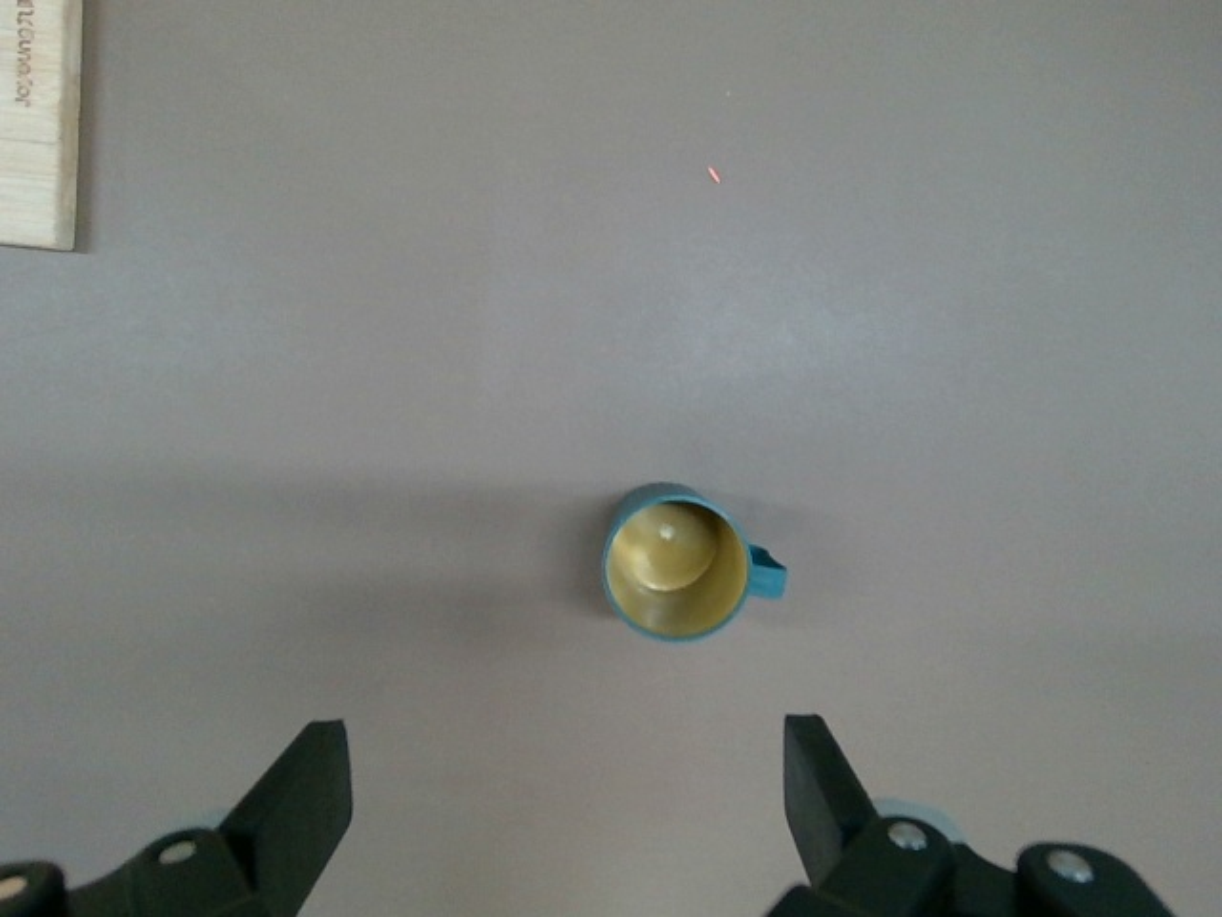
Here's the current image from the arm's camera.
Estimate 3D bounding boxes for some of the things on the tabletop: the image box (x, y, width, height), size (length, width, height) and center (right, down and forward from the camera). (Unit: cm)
1. blue mug: [603, 483, 184, 157], [9.7, 8.9, 8.1], [3.7, 5.9, 45.7] cm

